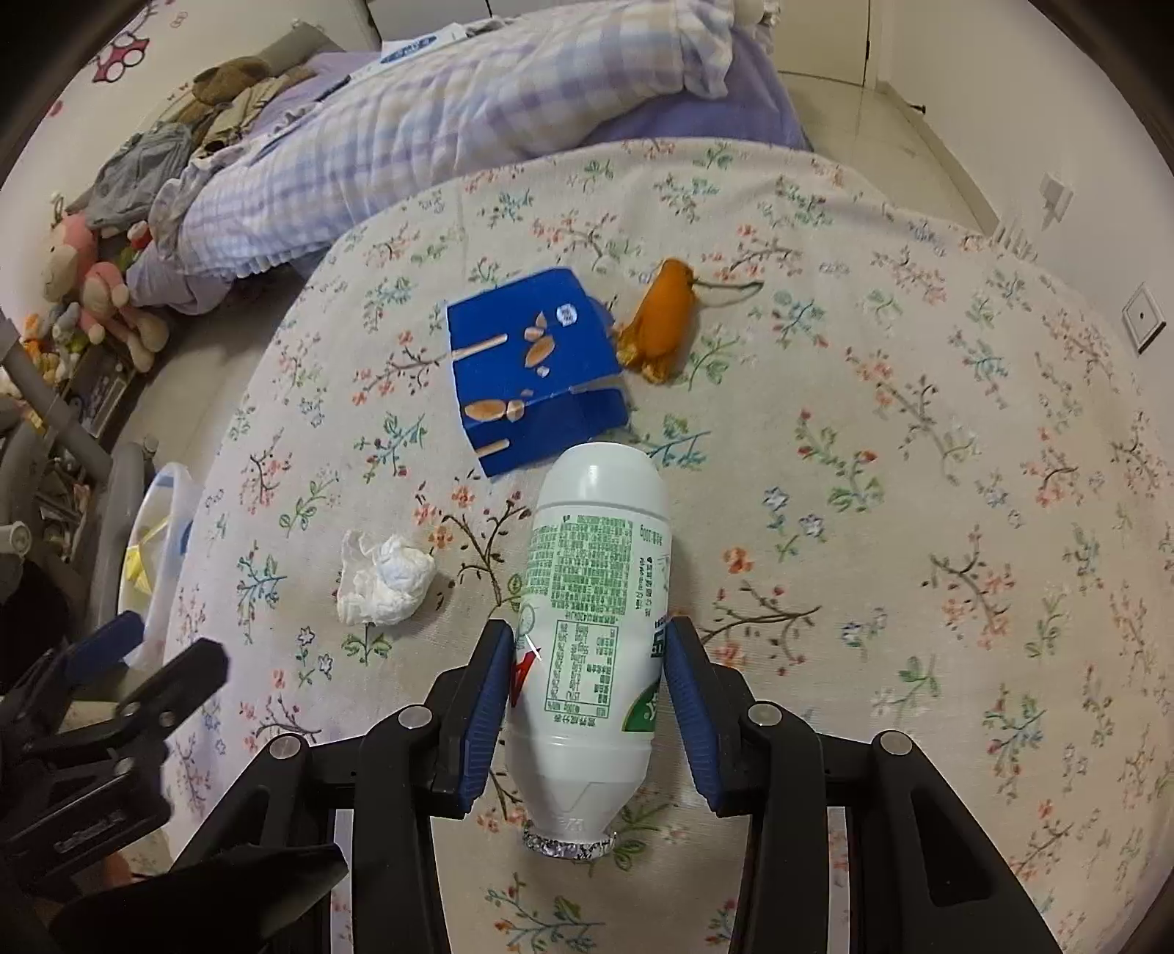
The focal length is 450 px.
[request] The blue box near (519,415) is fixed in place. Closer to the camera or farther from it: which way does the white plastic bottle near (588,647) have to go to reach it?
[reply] farther
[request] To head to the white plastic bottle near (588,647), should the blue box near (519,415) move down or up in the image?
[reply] down
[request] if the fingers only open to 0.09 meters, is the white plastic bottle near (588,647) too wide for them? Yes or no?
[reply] no
